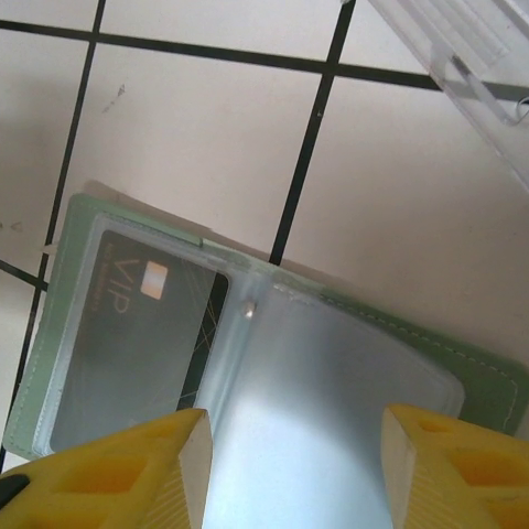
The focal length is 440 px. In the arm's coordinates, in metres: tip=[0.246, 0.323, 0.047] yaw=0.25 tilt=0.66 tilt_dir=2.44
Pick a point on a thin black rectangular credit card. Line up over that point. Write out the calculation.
Thin black rectangular credit card: at (151, 311)
Where the gripper would land: (344, 394)
Error right in the picture ≈ -0.065 m
Error up in the picture ≈ 0.025 m
Picture right, in the arm's axes = (cos(yaw), sin(yaw)) = (cos(0.25), sin(0.25)) = (0.969, 0.247)
Picture up, in the arm's axes = (-sin(yaw), cos(yaw)) = (-0.247, 0.969)
Move = error right × picture right + error up × picture up = -0.065 × (0.969, 0.247) + 0.025 × (-0.247, 0.969) = (-0.069, 0.008) m
Goal = tip + move = (0.246, 0.323) + (-0.069, 0.008) = (0.177, 0.331) m
Length of the move = √((-0.069)² + 0.008²) = 0.069 m
Lined up already (within 0.02 m)? 0.069 ≥ 0.02, so no
